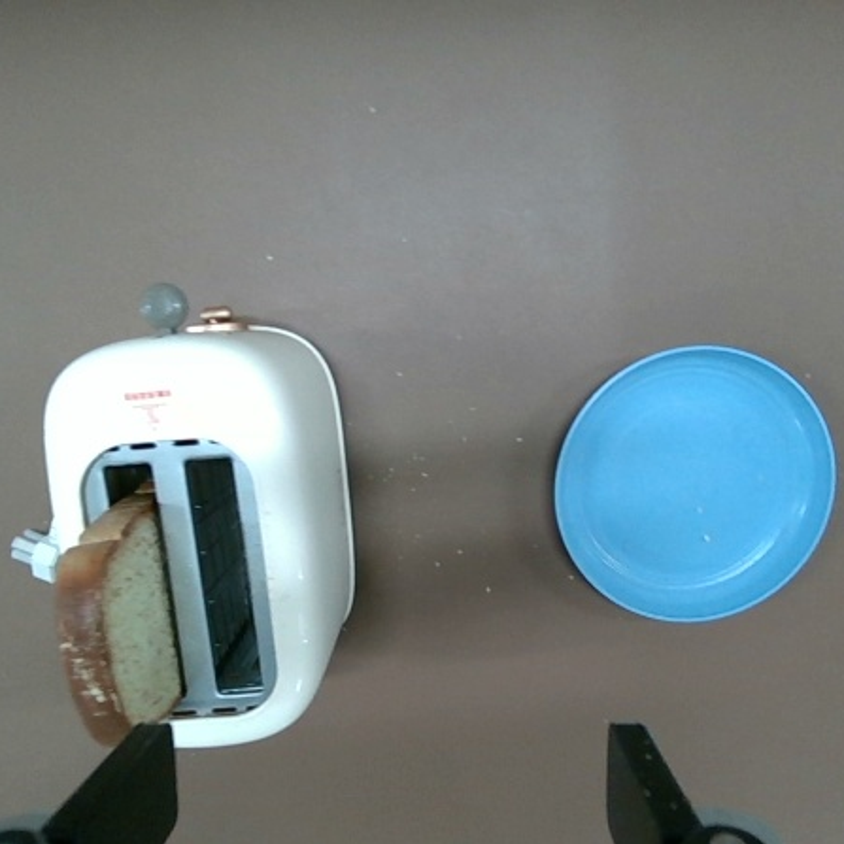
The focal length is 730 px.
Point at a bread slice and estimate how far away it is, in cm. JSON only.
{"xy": [114, 586], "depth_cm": 32.5}
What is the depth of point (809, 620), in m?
0.56
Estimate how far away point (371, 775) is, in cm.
58.0
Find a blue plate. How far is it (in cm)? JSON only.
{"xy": [695, 472], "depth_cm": 52.9}
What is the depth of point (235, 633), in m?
0.41
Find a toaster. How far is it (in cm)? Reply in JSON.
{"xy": [214, 410], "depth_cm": 36.0}
